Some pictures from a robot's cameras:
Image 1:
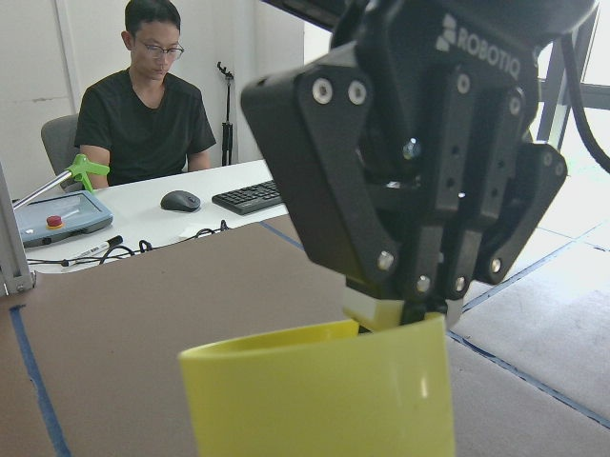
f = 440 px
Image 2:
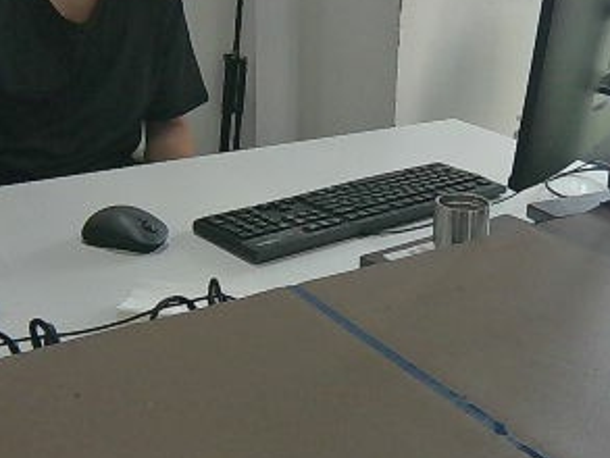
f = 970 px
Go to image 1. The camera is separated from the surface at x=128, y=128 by 158 cm.
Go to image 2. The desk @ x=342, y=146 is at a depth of 159 cm.
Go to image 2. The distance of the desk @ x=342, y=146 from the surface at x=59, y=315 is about 71 cm.
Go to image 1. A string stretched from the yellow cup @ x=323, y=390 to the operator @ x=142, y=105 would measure 168 cm.
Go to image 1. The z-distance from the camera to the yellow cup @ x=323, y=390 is 11 cm.
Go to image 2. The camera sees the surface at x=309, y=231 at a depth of 118 cm.
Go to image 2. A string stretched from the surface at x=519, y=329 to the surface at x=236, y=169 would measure 78 cm.
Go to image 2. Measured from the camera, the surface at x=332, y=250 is 117 cm away.
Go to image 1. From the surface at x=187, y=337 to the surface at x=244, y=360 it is 42 cm.
